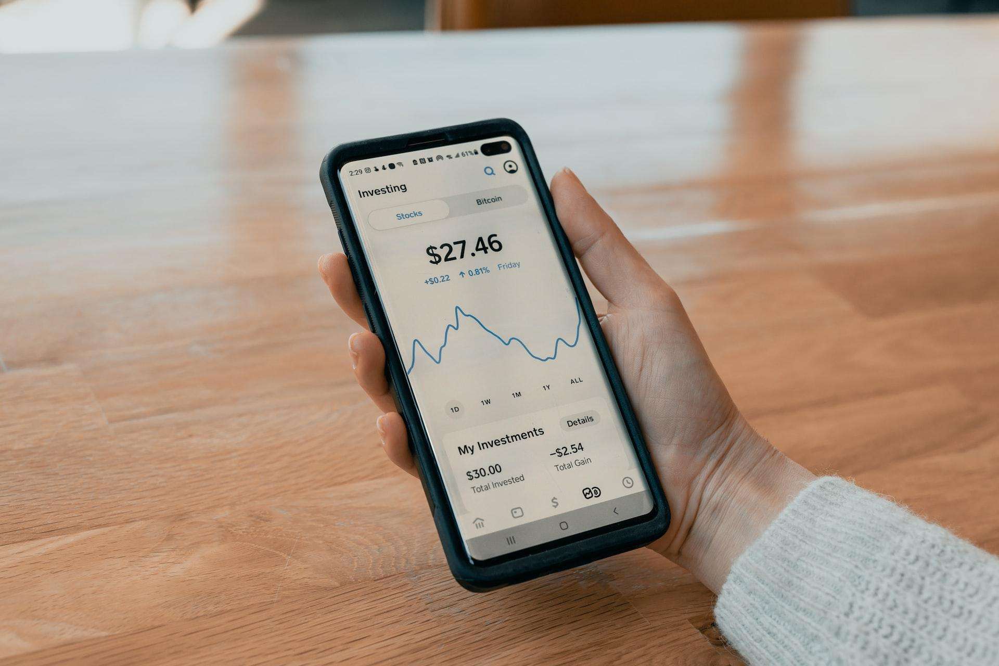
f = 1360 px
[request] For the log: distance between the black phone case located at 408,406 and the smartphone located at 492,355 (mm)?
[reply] approx. 35 millimetres
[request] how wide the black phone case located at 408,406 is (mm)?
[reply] approx. 70 millimetres
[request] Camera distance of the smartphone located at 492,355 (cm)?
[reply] approx. 45.8 centimetres
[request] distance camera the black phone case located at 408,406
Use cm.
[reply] approx. 44.5 centimetres
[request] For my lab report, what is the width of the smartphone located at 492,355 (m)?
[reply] approx. 0.071 metres
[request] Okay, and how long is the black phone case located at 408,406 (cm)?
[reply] approx. 15.0 centimetres
